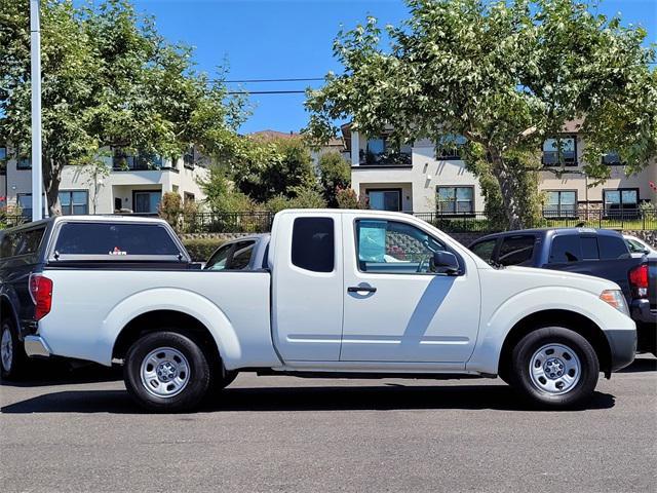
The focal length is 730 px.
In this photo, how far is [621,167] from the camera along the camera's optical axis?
41.4 metres

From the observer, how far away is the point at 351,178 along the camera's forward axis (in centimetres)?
4162

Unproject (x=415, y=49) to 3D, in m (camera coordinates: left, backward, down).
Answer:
(-2.33, -19.72, -5.29)

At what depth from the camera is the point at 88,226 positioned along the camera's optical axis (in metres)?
9.62

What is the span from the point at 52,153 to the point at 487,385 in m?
14.7

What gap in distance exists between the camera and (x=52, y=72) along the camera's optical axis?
1959 cm

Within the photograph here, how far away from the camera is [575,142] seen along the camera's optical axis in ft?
124

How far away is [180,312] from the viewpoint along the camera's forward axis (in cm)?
702

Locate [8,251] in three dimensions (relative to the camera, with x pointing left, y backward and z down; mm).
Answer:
(4591, -10523, 66)

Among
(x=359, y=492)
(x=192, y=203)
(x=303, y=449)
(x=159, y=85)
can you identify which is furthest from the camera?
(x=192, y=203)

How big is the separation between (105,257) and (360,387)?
3.71m

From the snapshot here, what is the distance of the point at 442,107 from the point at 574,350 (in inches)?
522

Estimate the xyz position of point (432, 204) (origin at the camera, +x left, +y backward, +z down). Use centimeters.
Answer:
(-558, -3922, -222)

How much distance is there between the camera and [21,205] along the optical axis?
1577 inches

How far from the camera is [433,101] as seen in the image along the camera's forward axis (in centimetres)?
1934

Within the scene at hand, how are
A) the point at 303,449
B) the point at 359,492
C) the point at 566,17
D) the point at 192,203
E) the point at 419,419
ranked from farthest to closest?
the point at 192,203, the point at 566,17, the point at 419,419, the point at 303,449, the point at 359,492

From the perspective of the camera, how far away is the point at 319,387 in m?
8.73

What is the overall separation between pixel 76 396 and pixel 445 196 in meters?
33.2

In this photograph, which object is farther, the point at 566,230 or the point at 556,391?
the point at 566,230

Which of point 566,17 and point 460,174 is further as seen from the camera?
point 460,174

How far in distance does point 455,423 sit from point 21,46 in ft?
58.0

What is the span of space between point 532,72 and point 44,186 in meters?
14.8

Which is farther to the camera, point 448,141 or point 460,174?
point 460,174
